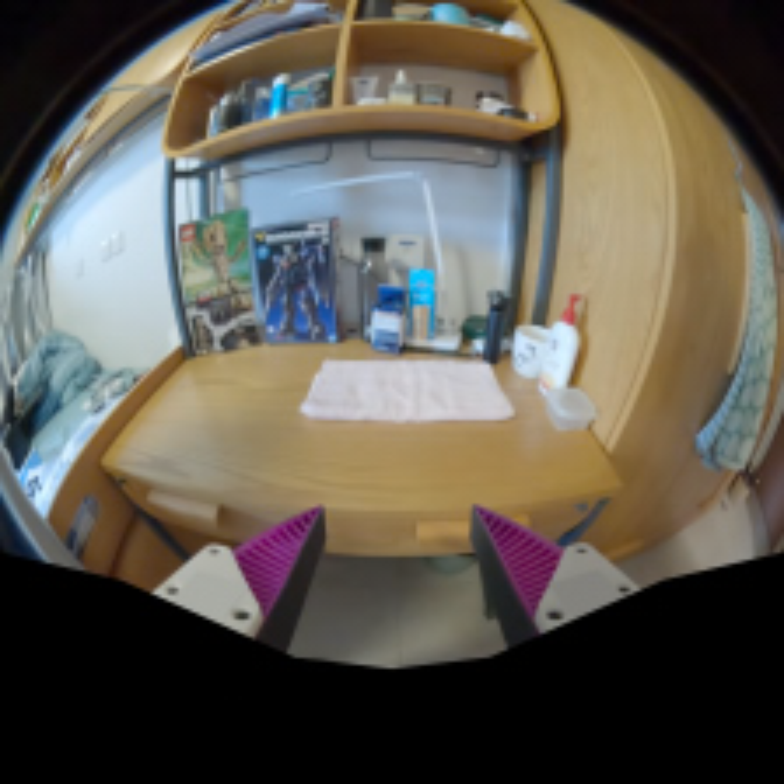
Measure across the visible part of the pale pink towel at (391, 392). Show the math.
Real span ≈ 36.1 cm
Endpoints: (309, 392), (502, 392)
Span in pixels = 502 - 309 = 193 px
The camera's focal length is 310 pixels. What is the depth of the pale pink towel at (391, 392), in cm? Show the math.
Depth = focal length × real span / span in pixels = 310 × 36.1 / 193 = 58.0 cm
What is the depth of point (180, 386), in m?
0.58
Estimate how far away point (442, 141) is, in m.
0.51
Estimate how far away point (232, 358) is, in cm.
68.5
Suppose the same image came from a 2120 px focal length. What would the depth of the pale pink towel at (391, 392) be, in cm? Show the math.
Depth = focal length × real span / span in pixels = 2120 × 36.1 / 193 = 396.5 cm
